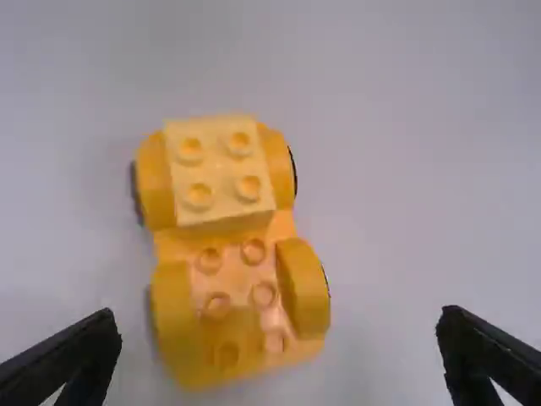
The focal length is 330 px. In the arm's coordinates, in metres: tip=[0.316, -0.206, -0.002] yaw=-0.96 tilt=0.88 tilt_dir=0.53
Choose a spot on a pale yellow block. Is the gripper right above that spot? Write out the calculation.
Pale yellow block: pixel (221, 174)
Going straight down, the gripper lands at: (275, 329)
Gap right in the image: about -0.019 m
Gap up in the image: about 0.045 m
Image right, in the arm's axes = (cos(yaw), sin(yaw)) = (cos(-0.96), sin(-0.96)) = (0.574, -0.819)
Image up, in the arm's axes = (-sin(yaw), cos(yaw)) = (0.819, 0.574)
Move = gap right * image right + gap up * image up = -0.019 * (0.574, -0.819) + 0.045 * (0.819, 0.574) = (0.026, 0.041) m
New position = tip + move = (0.316, -0.206) + (0.026, 0.041) = (0.342, -0.165) m
Length of the move = sqrt(0.026^2 + 0.041^2) = 0.049 m
Lined up (within 0.02 m)? 0.049 >= 0.02, so no
